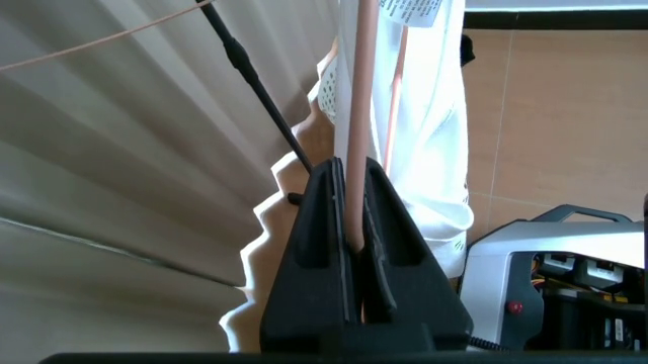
Now determine: the spot at (153, 256) or the spot at (492, 56), which is farther from the camera?
Answer:
The spot at (492, 56).
From where this photo was taken, how far away is the spot at (516, 193)?
Answer:
113.4 cm.
Guess how far the spot at (191, 73) is from the lens.
Answer:
77.4 cm.
Quick one: how much further out is the spot at (575, 184) than the spot at (102, 222)?
Answer:
40.5 cm.
